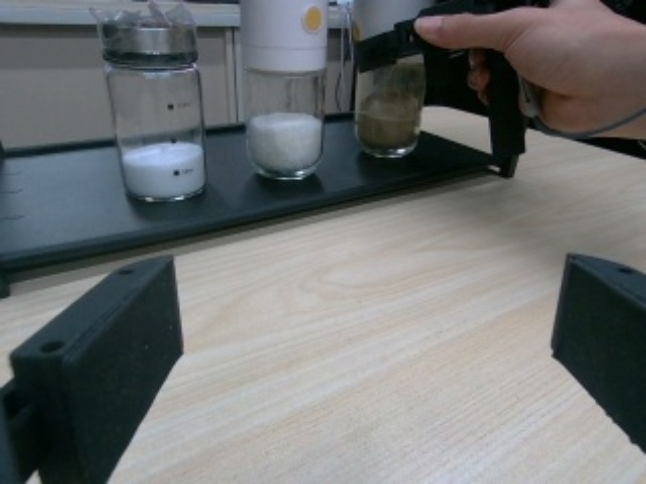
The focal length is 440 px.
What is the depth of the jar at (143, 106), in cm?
26.2
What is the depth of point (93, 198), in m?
0.29
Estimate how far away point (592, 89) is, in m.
0.24
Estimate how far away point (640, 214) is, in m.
0.34
